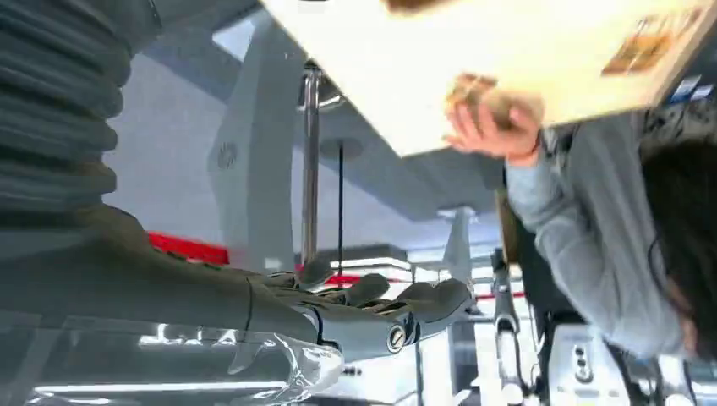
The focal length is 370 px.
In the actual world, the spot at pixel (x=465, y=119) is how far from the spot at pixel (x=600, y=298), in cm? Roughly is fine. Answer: Around 38 centimeters.
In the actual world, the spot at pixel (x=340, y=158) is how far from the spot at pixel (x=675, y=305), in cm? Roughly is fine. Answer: Around 196 centimeters.
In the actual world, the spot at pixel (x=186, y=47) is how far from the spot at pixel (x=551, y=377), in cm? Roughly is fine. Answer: Around 201 centimeters.
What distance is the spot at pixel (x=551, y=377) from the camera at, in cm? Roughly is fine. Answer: I'd estimate 155 centimeters.
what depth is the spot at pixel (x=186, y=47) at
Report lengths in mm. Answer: Maybe 1398 millimeters.
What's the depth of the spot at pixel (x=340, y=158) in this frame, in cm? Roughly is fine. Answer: 235 centimeters from the camera.
